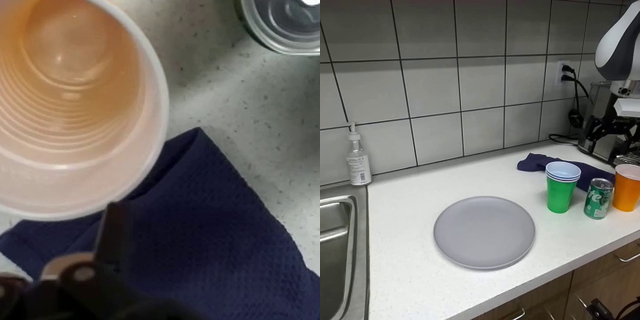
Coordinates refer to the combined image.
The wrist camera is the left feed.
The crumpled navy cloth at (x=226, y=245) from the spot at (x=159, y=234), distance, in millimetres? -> around 47 mm
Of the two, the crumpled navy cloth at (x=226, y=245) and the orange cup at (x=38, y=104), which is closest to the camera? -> the orange cup
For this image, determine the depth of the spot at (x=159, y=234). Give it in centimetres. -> around 33.1 cm
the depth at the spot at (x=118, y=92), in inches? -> around 10.7 in
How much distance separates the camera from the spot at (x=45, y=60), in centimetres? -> around 29.4 cm
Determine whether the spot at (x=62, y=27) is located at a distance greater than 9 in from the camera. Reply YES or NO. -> YES
